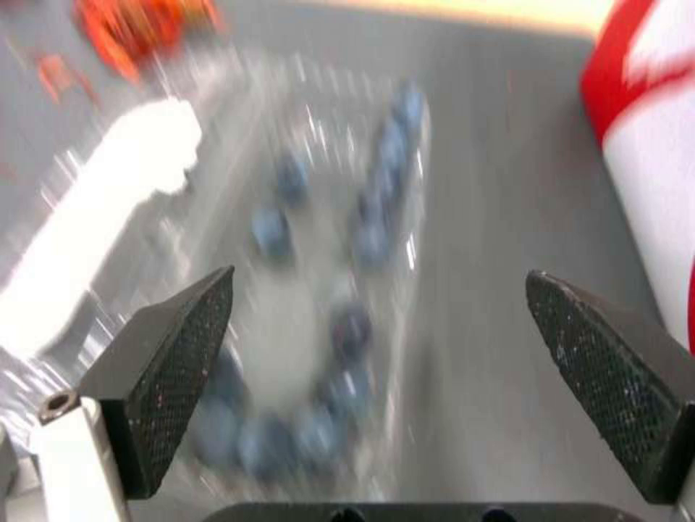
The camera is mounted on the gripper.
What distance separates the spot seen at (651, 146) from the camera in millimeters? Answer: The spot seen at (651, 146) lies at roughly 191 mm from the camera.
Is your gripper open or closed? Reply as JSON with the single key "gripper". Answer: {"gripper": "open"}
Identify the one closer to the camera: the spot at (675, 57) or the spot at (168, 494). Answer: When the spot at (675, 57) and the spot at (168, 494) are compared by distance to the camera, the closer is the spot at (168, 494).
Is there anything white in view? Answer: Yes, there is a long white object on the left, among other white things.
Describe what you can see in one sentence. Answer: A blurry view between two dark gripper fingers shows a clear plastic container holding small, round, dark blue items on a grey surface, with a long white object to its left, something orange at the top left and a red and white object at the right.
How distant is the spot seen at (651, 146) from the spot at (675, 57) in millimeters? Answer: The spot at (675, 57) and the spot seen at (651, 146) are 34 mm apart.
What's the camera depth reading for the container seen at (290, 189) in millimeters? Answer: Along the camera's viewing axis, the container seen at (290, 189) is 222 mm out.
